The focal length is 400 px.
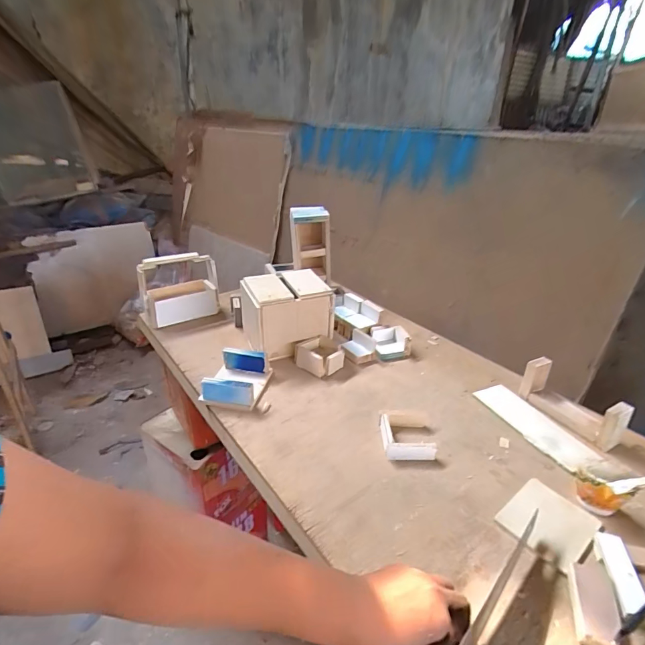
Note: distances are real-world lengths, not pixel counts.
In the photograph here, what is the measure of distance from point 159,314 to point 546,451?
0.796 metres

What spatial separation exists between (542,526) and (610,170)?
71.2 cm

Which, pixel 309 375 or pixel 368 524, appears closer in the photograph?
pixel 368 524

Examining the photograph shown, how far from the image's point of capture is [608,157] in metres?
0.798

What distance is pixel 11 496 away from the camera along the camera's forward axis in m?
0.244

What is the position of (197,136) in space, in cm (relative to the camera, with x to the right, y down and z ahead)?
(-61.0, -90.7, 195.3)

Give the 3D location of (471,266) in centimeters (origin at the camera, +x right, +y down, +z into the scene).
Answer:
(39.2, -14.7, 105.2)

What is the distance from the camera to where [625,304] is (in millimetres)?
847

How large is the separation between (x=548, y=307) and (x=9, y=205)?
2.499 metres

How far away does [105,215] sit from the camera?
7.267 feet

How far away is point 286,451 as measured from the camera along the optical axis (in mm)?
596

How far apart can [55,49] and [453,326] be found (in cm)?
255.4

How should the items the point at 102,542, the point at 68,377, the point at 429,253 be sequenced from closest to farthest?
the point at 102,542, the point at 429,253, the point at 68,377

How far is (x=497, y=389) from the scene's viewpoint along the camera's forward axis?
73.5 centimetres

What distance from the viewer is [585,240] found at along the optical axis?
88.8 cm

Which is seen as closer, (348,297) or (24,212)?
(348,297)

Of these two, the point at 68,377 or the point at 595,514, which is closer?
the point at 595,514

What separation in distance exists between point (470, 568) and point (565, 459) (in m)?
0.244

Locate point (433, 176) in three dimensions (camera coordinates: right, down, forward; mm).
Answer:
(304, -397, 1090)

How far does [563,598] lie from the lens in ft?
1.386

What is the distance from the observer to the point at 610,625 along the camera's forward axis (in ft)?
1.268

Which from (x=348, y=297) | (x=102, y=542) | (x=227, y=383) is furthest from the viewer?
(x=348, y=297)

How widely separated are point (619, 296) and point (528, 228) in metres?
0.244
